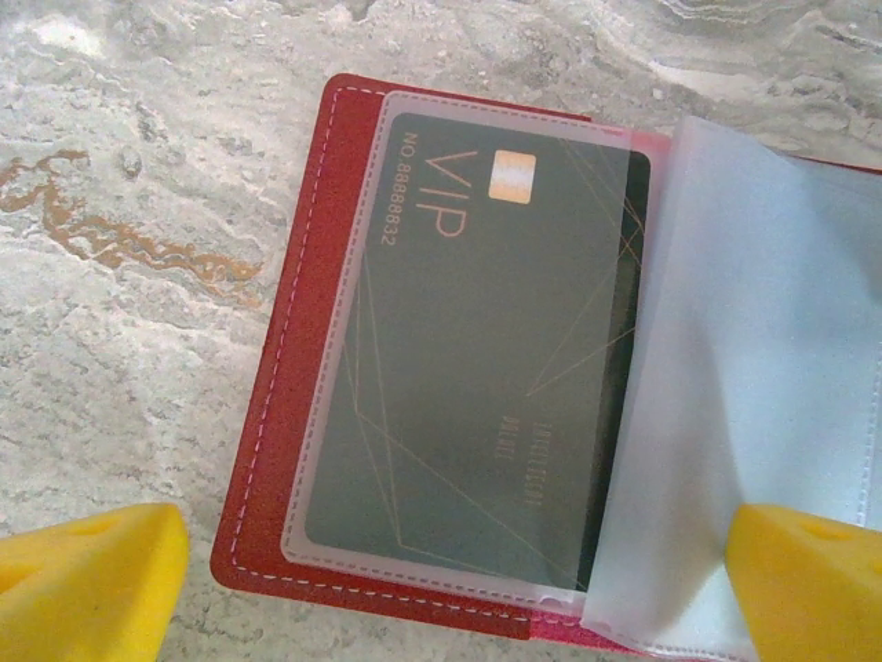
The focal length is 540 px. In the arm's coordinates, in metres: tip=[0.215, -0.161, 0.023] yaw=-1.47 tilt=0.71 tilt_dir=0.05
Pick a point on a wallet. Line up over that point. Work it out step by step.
Wallet: at (283, 415)
Where the gripper would land: (454, 533)
Error right in the picture ≈ -0.032 m
Error up in the picture ≈ 0.020 m
Picture right, in the arm's axes = (cos(yaw), sin(yaw)) = (cos(-1.47), sin(-1.47)) = (0.101, -0.995)
Picture up, in the arm's axes = (-sin(yaw), cos(yaw)) = (0.995, 0.101)
Move = error right × picture right + error up × picture up = -0.032 × (0.101, -0.995) + 0.020 × (0.995, 0.101) = (0.017, 0.034) m
Target = tip + move = (0.215, -0.161) + (0.017, 0.034) = (0.232, -0.127) m
Length of the move = √(0.017² + 0.034²) = 0.038 m
Lined up already (within 0.02 m)? 0.038 ≥ 0.02, so no
